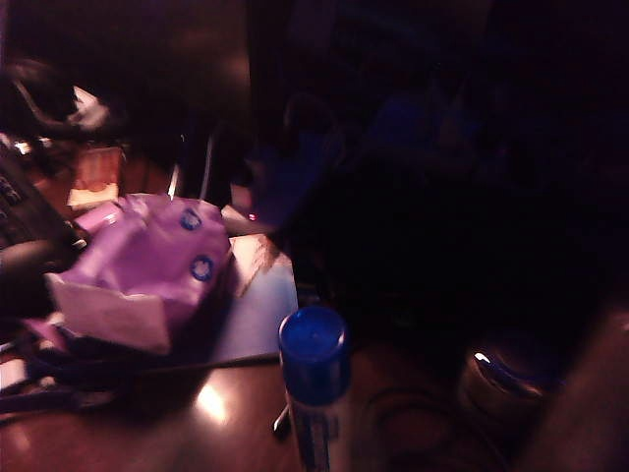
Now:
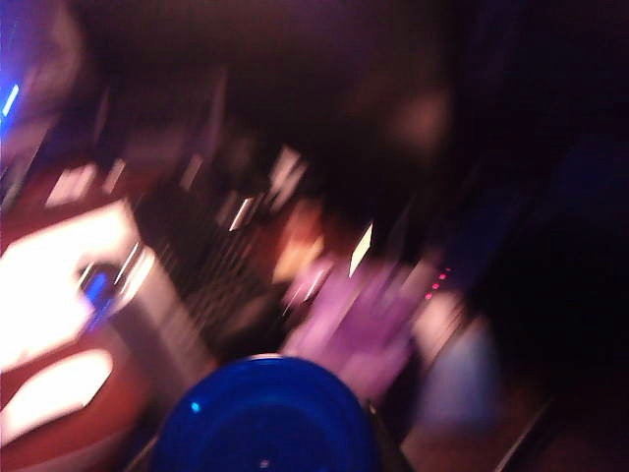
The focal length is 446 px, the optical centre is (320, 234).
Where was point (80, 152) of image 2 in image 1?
out of view
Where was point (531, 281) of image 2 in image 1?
[334, 220]
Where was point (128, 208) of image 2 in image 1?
out of view
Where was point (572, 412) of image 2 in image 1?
[364, 329]
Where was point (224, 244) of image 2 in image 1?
out of view
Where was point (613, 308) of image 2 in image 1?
[403, 239]
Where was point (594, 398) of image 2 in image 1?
[383, 316]
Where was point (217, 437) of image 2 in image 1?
on the gripper
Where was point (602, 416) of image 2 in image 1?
[391, 330]
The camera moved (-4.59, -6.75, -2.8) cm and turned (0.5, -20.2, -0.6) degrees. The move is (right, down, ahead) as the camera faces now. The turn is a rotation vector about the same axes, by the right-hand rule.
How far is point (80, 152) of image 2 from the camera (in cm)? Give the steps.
Same point in image 1: out of view, so can't triangulate
Depth ≈ 106.5 cm
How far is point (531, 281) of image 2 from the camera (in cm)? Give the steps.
Same point in image 1: (334, 220)
Lens distortion: small
Without the rotation = (334, 220) rotated by (-0.5, 20.2, 0.6) degrees = (500, 224)
Shift in y = 224 - 281 = -57 px
Pixels from centre = 224 - 234 = -10 px
Depth = (focal length × move down - pixels from centre × move ahead) / shift = (446 × (-6.75) - (-10) × (-2.8)) / (-57) = (-3010.5 - 28) / (-57) = -3038.5 / (-57) = 53.3 cm
